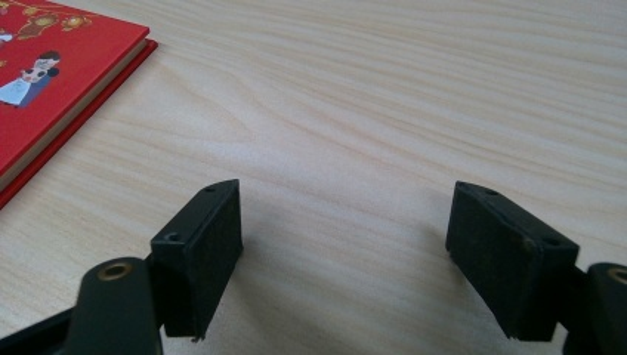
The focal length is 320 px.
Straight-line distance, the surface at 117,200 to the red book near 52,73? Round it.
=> 0.06m
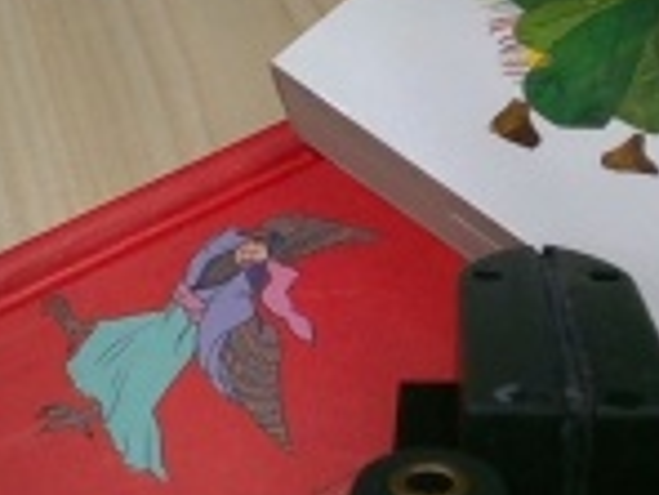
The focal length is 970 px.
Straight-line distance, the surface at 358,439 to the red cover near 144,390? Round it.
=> 0.03m
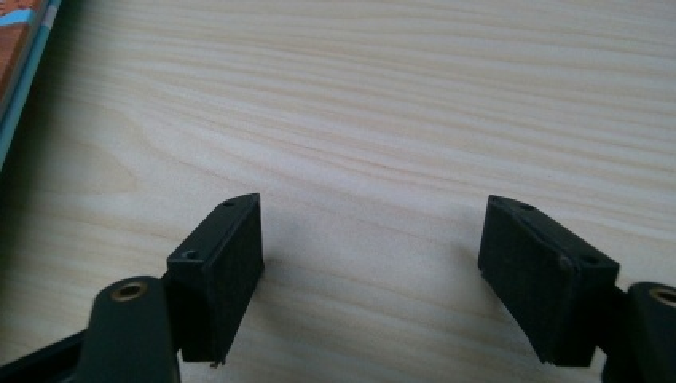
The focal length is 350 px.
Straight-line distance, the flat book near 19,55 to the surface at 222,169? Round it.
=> 0.07m
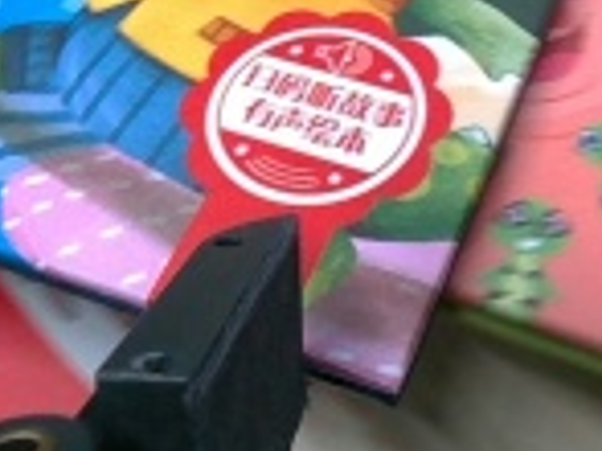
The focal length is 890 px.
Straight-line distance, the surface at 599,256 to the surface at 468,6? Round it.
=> 0.04m
